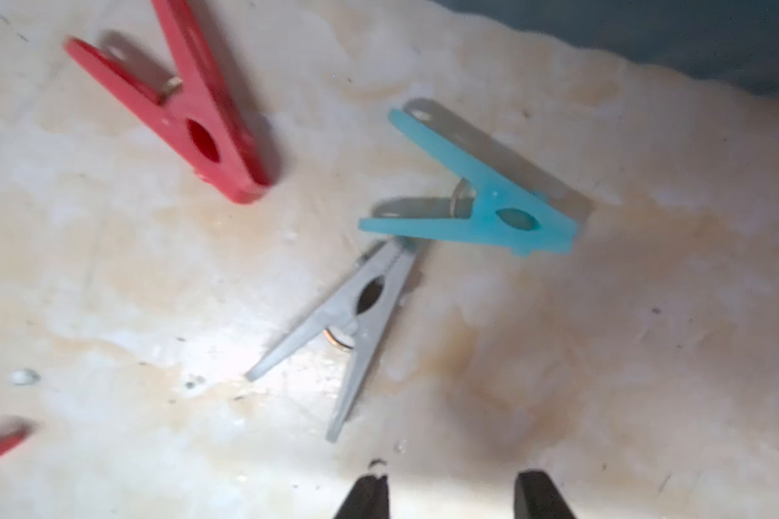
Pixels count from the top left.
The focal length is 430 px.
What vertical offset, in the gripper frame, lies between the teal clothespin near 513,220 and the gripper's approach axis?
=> up by 4.6 cm
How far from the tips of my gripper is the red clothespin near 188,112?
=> 10.7 cm
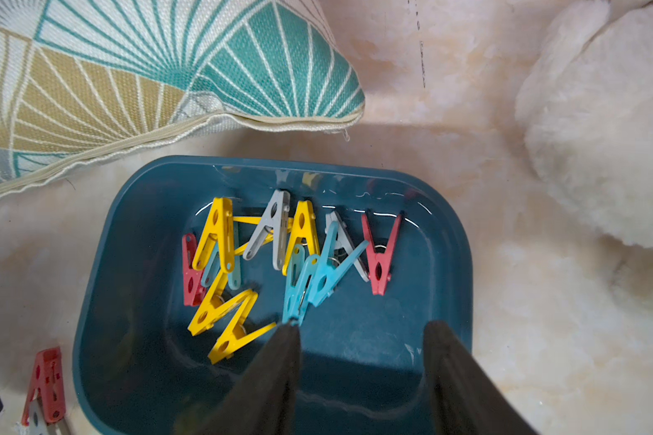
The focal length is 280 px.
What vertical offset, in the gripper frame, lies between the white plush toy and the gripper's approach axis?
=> up by 6.6 cm
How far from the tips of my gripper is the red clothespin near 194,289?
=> 19.6 cm
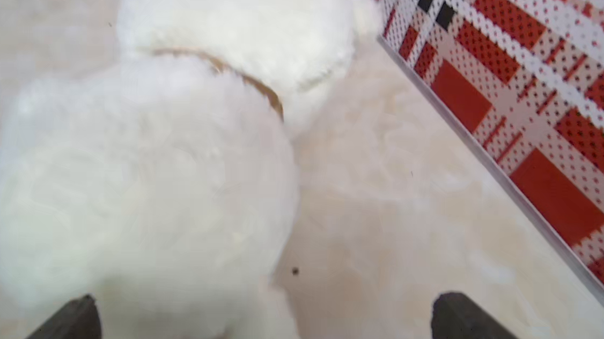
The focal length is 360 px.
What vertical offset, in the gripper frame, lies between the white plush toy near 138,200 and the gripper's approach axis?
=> up by 1.5 cm
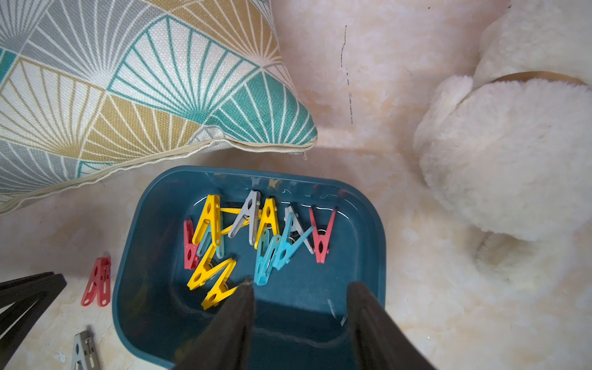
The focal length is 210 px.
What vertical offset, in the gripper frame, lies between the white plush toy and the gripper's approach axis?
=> up by 4.7 cm
